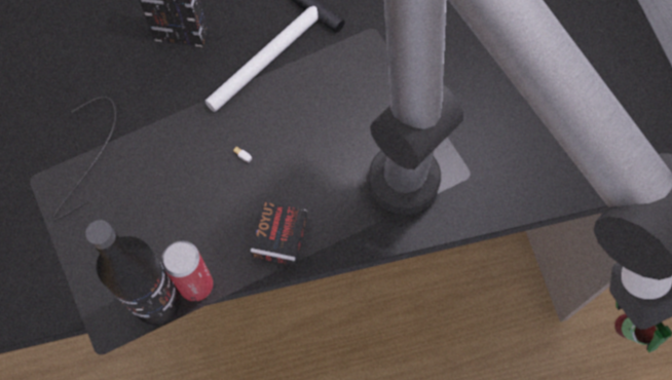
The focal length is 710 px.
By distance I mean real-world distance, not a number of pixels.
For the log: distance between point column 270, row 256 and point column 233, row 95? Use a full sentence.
From point column 270, row 256 to point column 233, row 95 it is 0.310 m.
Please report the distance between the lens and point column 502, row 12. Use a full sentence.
From where the picture was taken, point column 502, row 12 is about 0.670 m away.
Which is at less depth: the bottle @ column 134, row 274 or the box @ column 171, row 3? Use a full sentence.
In this photo, of the bottle @ column 134, row 274 and the box @ column 171, row 3, the one closer to the camera is the bottle.
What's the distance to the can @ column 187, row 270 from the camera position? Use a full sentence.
In this image, the depth of the can @ column 187, row 270 is roughly 0.974 m.
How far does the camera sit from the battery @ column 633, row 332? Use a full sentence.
In this image, the depth of the battery @ column 633, row 332 is roughly 0.933 m.
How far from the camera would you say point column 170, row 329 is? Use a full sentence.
From the lens, point column 170, row 329 is about 2.022 m away.
